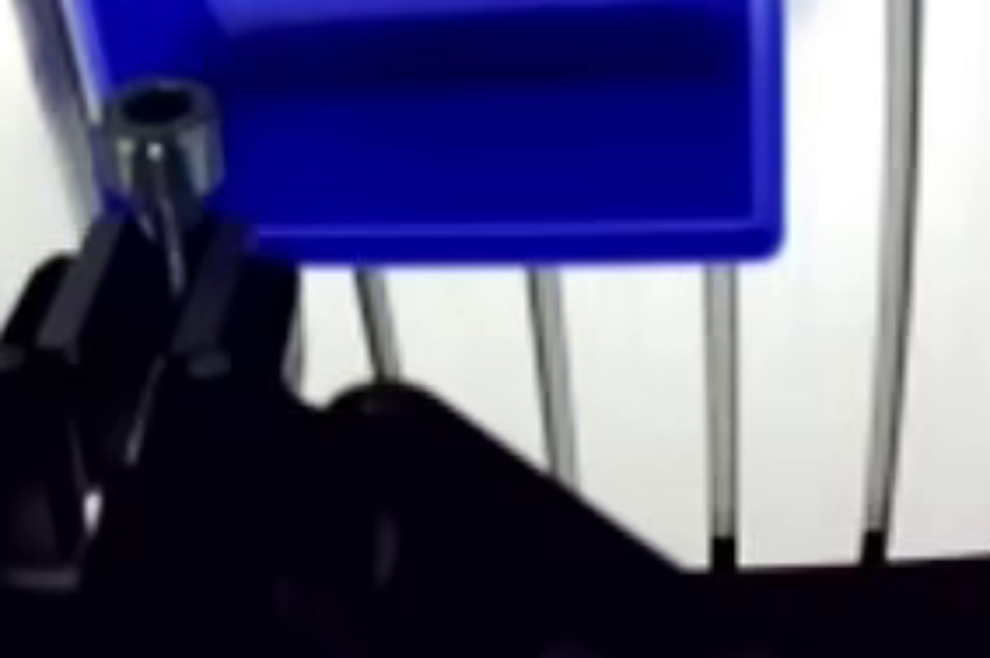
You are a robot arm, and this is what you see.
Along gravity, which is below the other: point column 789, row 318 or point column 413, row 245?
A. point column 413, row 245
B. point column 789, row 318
B. point column 789, row 318
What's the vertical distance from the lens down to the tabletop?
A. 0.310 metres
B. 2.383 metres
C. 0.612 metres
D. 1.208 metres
A. 0.310 metres
